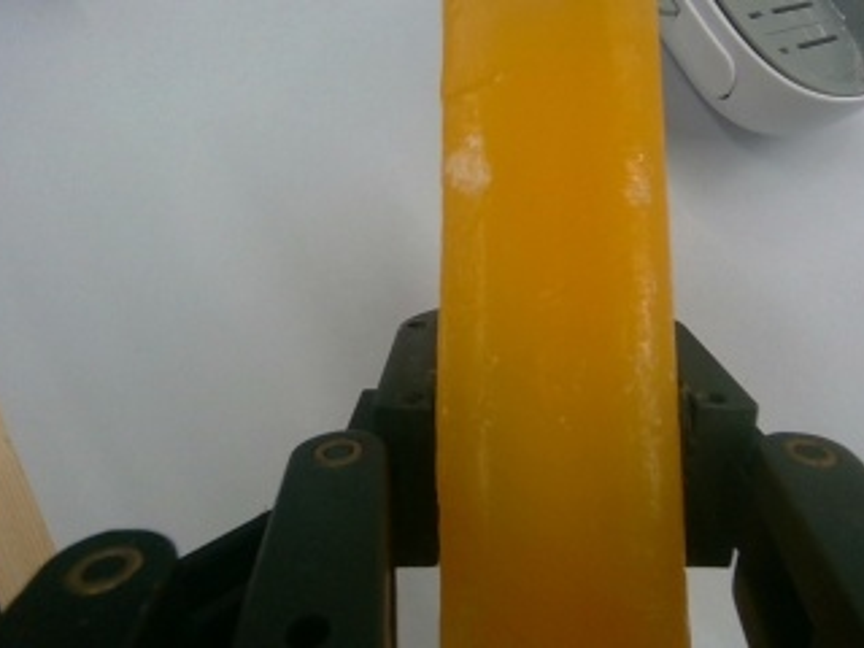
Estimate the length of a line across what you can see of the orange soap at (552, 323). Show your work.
Real span ≈ 3.0 cm
Endpoints: (441, 326), (670, 321)
Span in pixels = √((670 - 441)² + (326 - 321)²) = 229 px
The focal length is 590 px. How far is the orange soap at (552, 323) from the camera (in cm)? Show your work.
Depth = focal length · real span / span in pixels = 590 · 3.0 / 229 = 7.7 cm
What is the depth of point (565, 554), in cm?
7.0
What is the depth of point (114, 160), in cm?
21.7
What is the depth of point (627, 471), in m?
0.072
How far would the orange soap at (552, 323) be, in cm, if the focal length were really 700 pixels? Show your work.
Depth = focal length · real span / span in pixels = 700 · 3.0 / 229 = 9.2 cm
